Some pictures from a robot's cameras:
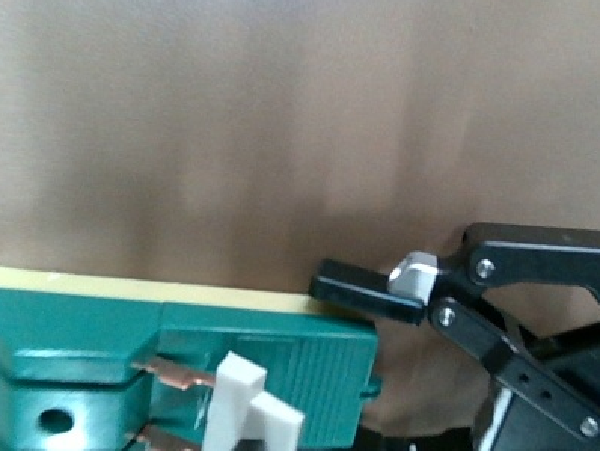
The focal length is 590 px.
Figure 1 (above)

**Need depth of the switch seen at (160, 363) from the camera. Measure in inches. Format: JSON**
{"estimate_in": 6}

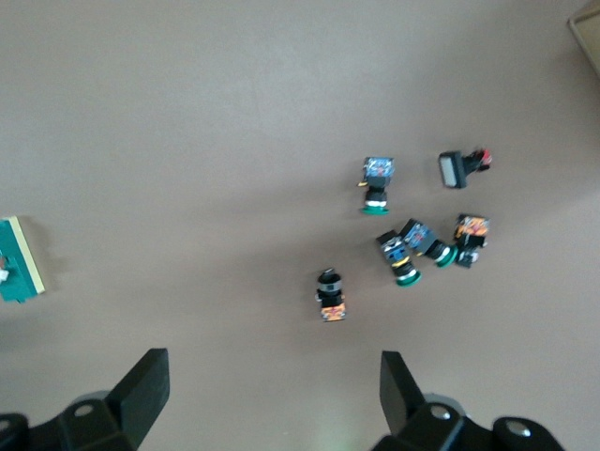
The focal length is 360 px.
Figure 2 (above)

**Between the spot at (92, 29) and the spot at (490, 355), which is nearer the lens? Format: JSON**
{"estimate": "spot at (92, 29)"}

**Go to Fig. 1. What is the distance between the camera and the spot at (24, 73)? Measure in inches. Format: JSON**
{"estimate_in": 7}

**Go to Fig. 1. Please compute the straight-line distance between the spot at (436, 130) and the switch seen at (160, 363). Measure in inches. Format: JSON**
{"estimate_in": 4}

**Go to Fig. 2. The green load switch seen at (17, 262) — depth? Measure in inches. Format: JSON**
{"estimate_in": 20}

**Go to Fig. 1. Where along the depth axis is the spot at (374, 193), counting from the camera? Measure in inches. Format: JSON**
{"estimate_in": 8}

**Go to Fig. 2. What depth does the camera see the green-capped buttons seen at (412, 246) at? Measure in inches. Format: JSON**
{"estimate_in": 20}

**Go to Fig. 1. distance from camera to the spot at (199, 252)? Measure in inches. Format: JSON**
{"estimate_in": 8}

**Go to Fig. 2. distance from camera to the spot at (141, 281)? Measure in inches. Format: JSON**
{"estimate_in": 22}

